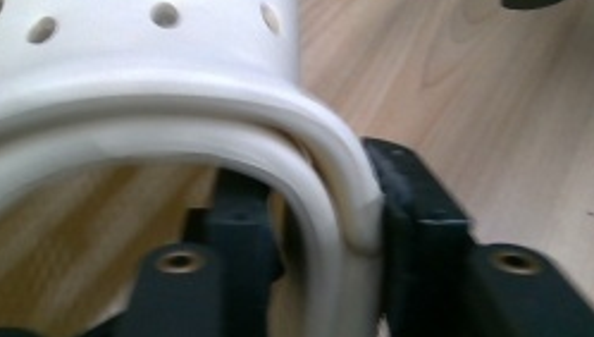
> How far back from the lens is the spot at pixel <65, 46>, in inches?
I'd estimate 3.5 in.
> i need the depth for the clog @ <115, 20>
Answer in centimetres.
I'd say 9.1 cm.
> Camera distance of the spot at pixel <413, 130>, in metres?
Maybe 0.208 m.
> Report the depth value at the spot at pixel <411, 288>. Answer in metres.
0.080 m.
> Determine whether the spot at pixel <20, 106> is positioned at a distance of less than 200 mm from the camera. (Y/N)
Y
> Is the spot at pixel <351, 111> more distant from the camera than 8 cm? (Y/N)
Y
